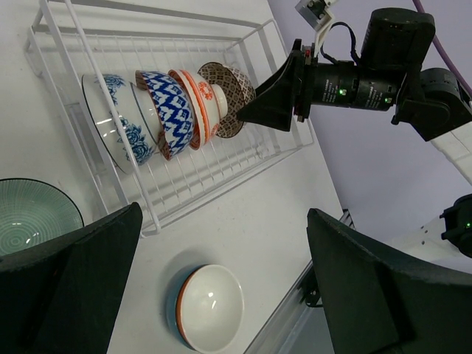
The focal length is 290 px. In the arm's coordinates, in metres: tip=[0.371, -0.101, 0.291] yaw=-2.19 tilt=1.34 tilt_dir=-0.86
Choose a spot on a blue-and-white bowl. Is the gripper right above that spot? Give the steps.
Blue-and-white bowl: at (172, 103)
Going straight down, the gripper lands at: (60, 250)
Error right in the image ~ 0.045 m
Error up in the image ~ 0.157 m
Image right, in the arm's axes = (cos(yaw), sin(yaw)) = (cos(-2.19), sin(-2.19)) = (-0.580, -0.814)
Image up, in the arm's axes = (-sin(yaw), cos(yaw)) = (0.814, -0.580)
Move = error right * image right + error up * image up = 0.045 * (-0.580, -0.814) + 0.157 * (0.814, -0.580) = (0.102, -0.128) m
Goal = tip + move = (0.371, -0.101) + (0.102, -0.128) = (0.473, -0.229) m
Length of the move = sqrt(0.102**2 + (-0.128)**2) = 0.164 m
Lined up (within 0.02 m)? 0.164 >= 0.02, so no
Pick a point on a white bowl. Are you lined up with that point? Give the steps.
White bowl: at (210, 302)
Going straight down, the gripper lands at: (60, 250)
Error right in the image ~ 0.229 m
Error up in the image ~ -0.059 m
Image right, in the arm's axes = (cos(yaw), sin(yaw)) = (cos(-2.19), sin(-2.19)) = (-0.580, -0.814)
Image up, in the arm's axes = (-sin(yaw), cos(yaw)) = (0.814, -0.580)
Move = error right * image right + error up * image up = 0.229 * (-0.580, -0.814) + (-0.059) * (0.814, -0.580) = (-0.181, -0.152) m
Goal = tip + move = (0.371, -0.101) + (-0.181, -0.152) = (0.190, -0.253) m
Length of the move = sqrt((-0.181)**2 + (-0.152)**2) = 0.236 m
Lined up (within 0.02 m)? 0.236 >= 0.02, so no
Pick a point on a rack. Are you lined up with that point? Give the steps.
Rack: at (64, 49)
Going straight down, the gripper lands at: (60, 250)
Error right in the image ~ -0.065 m
Error up in the image ~ 0.179 m
Image right, in the arm's axes = (cos(yaw), sin(yaw)) = (cos(-2.19), sin(-2.19)) = (-0.580, -0.814)
Image up, in the arm's axes = (-sin(yaw), cos(yaw)) = (0.814, -0.580)
Move = error right * image right + error up * image up = -0.065 * (-0.580, -0.814) + 0.179 * (0.814, -0.580) = (0.183, -0.051) m
Goal = tip + move = (0.371, -0.101) + (0.183, -0.051) = (0.554, -0.152) m
Length of the move = sqrt(0.183**2 + (-0.051)**2) = 0.190 m
Lined up (within 0.02 m)? 0.190 >= 0.02, so no
